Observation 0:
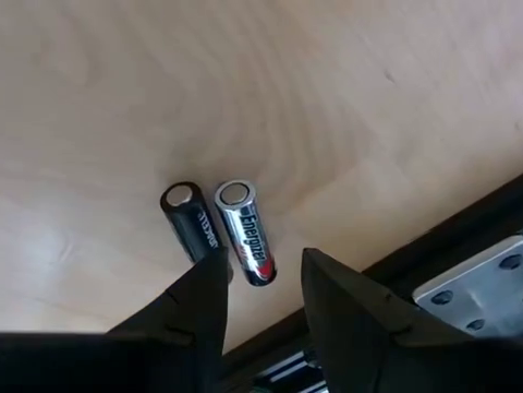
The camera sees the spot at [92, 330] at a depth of 159 millimetres.
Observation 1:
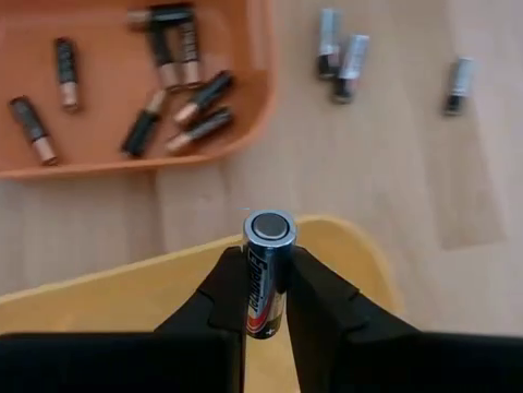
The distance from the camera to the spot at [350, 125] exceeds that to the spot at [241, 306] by 186 millimetres.
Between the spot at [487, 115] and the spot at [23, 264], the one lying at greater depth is the spot at [487, 115].
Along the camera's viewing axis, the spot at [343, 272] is 174 millimetres out.
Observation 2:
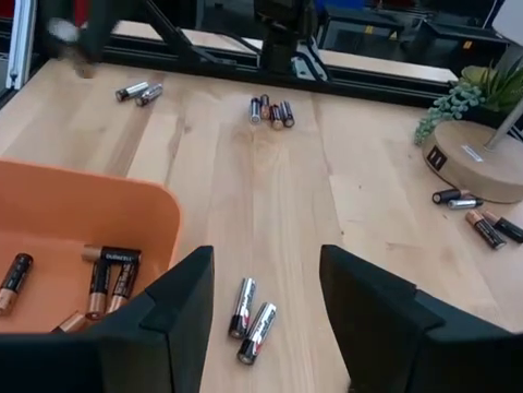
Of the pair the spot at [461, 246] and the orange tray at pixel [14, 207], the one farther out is the spot at [461, 246].
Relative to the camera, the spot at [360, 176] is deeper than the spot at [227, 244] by 114 millimetres.
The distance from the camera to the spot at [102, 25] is 199 millimetres.
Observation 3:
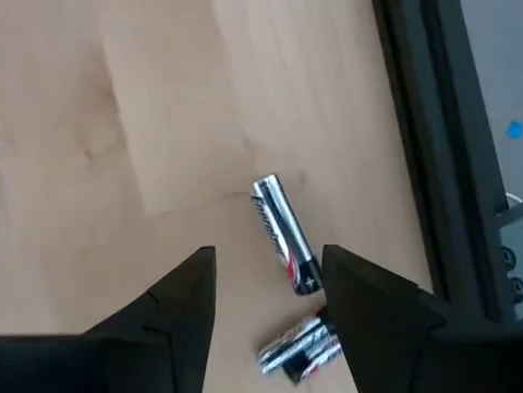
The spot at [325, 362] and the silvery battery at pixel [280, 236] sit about 55 millimetres from each other.
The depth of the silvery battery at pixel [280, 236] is 137 millimetres.
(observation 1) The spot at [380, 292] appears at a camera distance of 163 millimetres.
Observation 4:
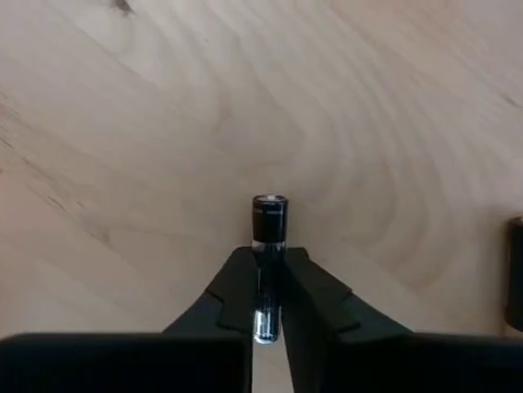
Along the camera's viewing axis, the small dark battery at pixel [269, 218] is 92 millimetres out.
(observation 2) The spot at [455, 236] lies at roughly 403 millimetres from the camera.
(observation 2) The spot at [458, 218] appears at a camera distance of 425 millimetres.
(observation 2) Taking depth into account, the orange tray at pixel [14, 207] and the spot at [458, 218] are 460 millimetres apart.
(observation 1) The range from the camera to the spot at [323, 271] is 88 millimetres.
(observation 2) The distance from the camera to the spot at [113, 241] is 302 millimetres.
